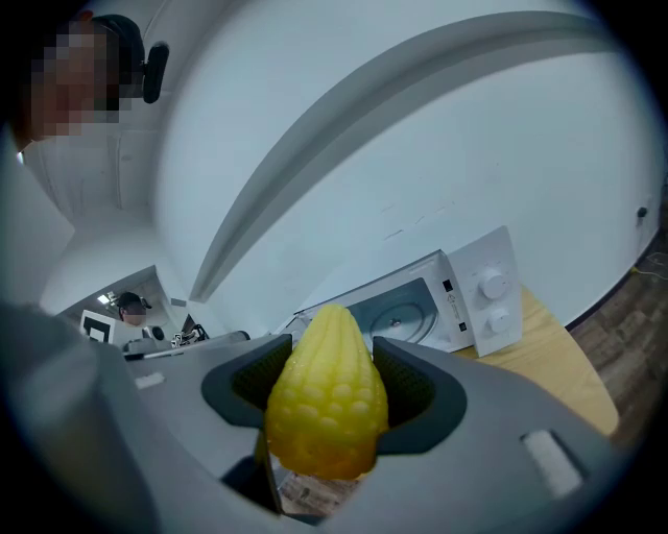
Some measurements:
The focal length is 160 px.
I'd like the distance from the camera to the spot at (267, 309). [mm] 1089 millimeters.
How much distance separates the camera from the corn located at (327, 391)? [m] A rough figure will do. 0.06 meters.
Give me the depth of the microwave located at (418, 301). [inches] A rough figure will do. 18 inches.
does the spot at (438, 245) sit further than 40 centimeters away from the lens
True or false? False.
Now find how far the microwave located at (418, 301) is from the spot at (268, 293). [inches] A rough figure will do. 36 inches.
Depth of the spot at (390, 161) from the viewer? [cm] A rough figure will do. 48 centimeters.
